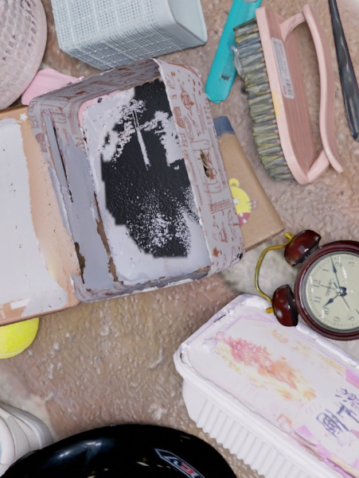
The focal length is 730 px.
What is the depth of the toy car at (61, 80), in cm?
67.8
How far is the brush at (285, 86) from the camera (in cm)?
60.3
